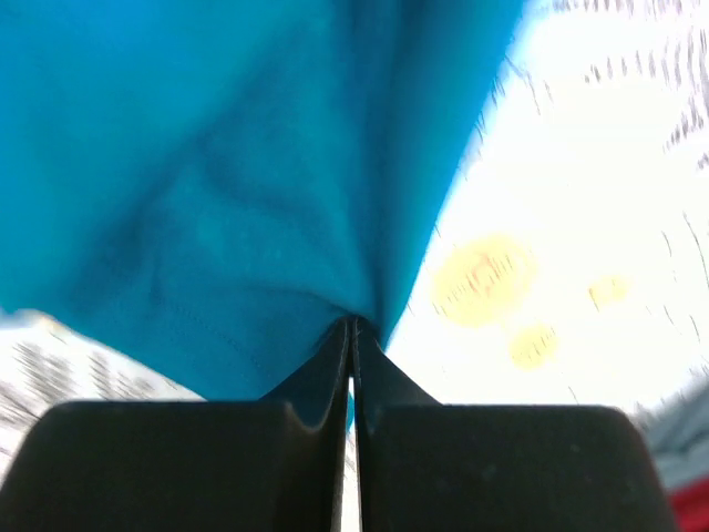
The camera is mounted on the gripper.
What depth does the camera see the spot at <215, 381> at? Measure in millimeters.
Approximately 146 millimeters.
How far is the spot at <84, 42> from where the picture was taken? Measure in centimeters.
Close to 10.4 centimeters.
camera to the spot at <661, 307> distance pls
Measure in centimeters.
Roughly 18.1 centimeters.
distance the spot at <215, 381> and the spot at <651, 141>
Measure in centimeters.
Looks like 17.0 centimeters.
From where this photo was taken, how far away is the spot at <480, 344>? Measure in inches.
Depth: 6.6 inches.
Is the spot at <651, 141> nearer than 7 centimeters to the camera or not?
no
